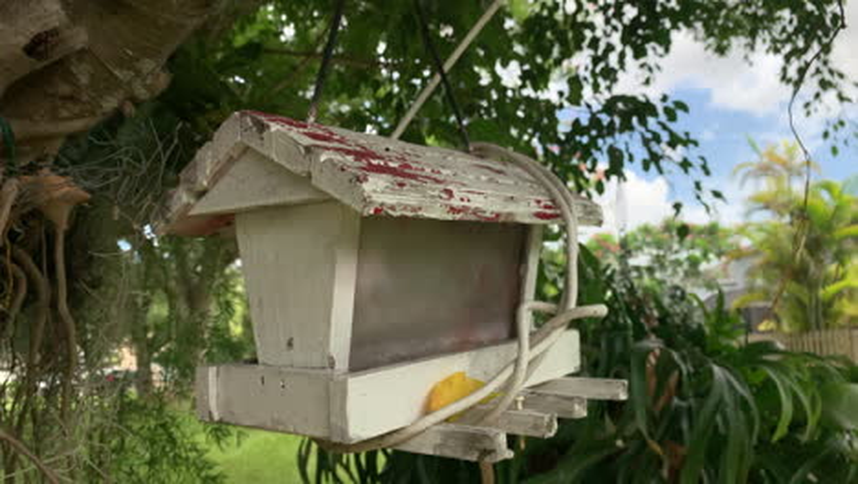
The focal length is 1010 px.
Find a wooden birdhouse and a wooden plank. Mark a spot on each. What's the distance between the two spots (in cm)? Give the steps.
Wooden birdhouse: at (373, 281), depth: about 65.2 cm
Wooden plank: at (420, 376), depth: about 64.7 cm
Offset in the image plane: about 6.8 cm
Depth offset = 65.2 - 64.7 = 0.5 cm
Distance = sqrt(offset in the image plane^2 + depth offset^2) = sqrt(6.8^2 + 0.5^2) = 6.8 cm
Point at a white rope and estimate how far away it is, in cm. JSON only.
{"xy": [525, 334], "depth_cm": 64.3}
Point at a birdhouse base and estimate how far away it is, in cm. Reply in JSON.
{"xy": [380, 393], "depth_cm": 61.1}
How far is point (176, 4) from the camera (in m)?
0.767
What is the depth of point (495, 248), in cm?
77.0
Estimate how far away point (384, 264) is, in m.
0.658
